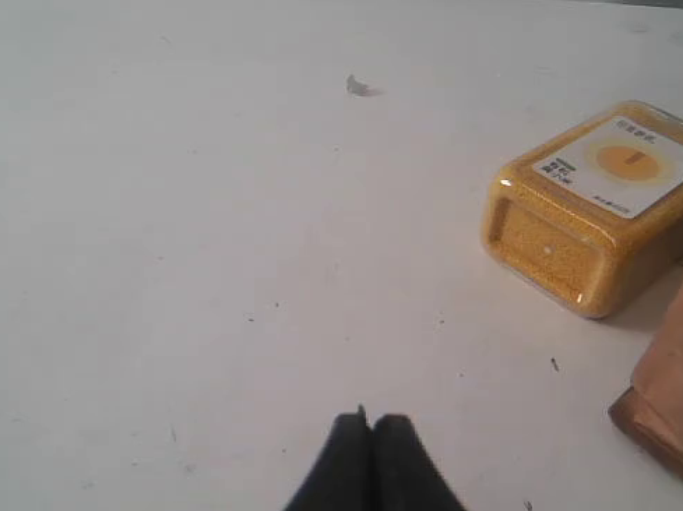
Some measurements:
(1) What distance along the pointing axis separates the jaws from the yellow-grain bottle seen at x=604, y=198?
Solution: around 8.8in
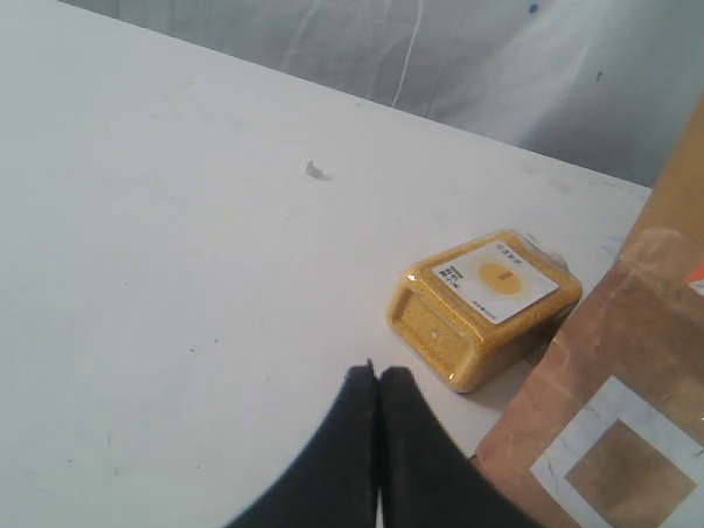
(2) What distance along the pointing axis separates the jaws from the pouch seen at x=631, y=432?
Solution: around 4.3in
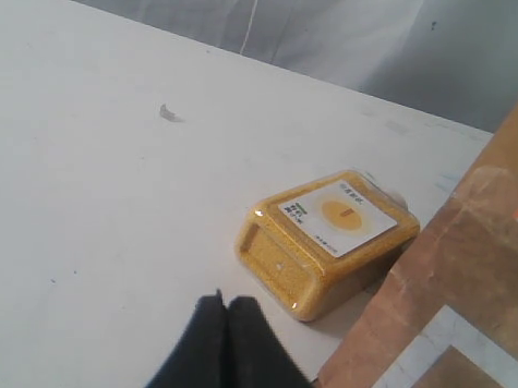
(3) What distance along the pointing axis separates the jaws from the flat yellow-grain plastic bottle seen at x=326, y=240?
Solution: around 9.3in
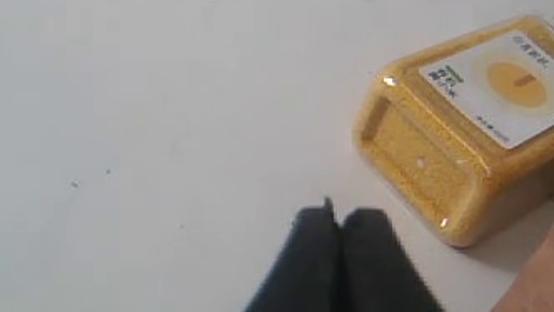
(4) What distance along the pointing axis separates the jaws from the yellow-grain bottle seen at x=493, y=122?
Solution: around 9.3in
